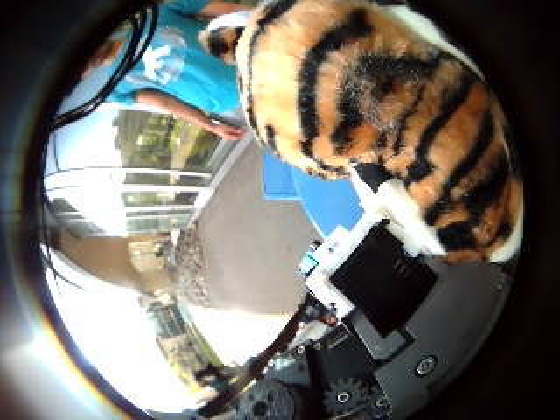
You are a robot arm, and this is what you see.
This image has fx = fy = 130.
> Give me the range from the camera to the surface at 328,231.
0.45 meters
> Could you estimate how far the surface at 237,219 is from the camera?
2.16 meters
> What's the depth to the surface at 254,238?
1.88 meters
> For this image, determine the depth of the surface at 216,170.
2.21 meters
